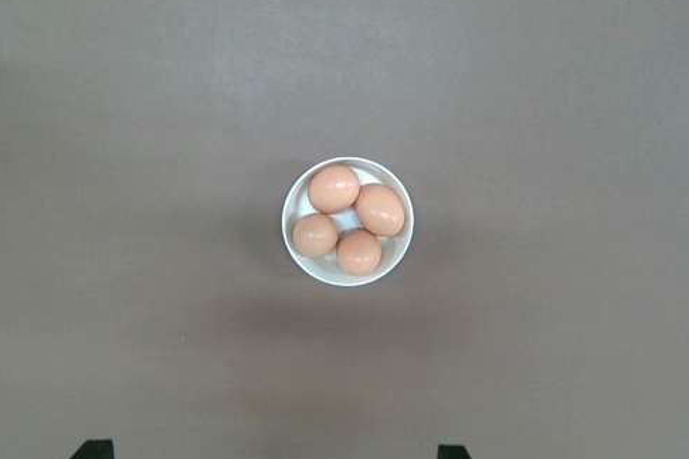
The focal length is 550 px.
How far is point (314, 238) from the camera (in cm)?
49.7
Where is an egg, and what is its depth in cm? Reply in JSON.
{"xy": [333, 189], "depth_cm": 49.1}
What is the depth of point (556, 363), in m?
0.582
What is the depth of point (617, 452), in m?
0.608
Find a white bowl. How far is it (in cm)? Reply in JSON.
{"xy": [323, 268], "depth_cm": 51.4}
